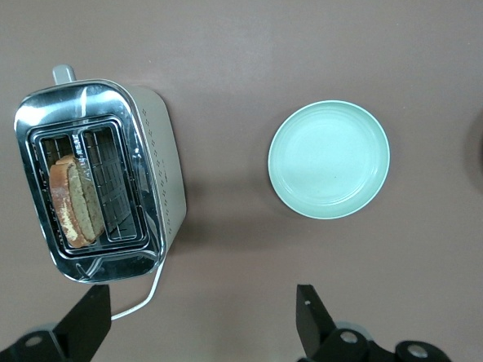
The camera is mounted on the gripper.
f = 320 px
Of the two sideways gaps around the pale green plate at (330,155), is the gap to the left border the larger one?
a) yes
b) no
a)
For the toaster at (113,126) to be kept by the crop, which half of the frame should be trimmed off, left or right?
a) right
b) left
a)
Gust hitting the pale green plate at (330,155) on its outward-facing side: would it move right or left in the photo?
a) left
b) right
a)
